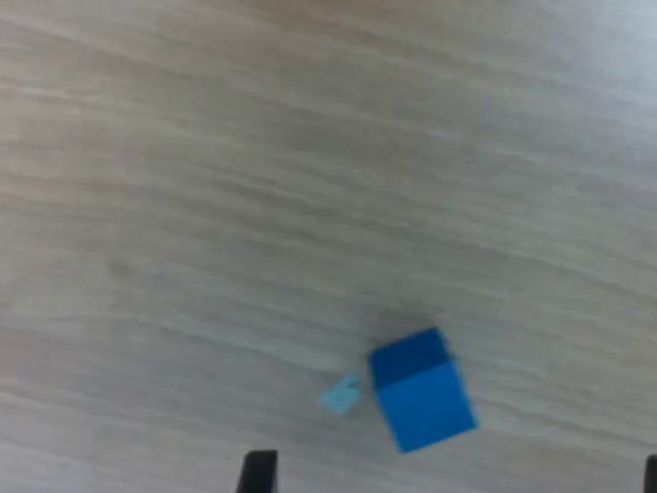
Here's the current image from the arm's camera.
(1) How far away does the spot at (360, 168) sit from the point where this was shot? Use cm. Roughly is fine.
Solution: 20cm
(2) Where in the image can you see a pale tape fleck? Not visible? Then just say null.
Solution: (339, 394)
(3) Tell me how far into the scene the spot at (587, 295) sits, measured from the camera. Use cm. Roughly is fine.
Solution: 21cm
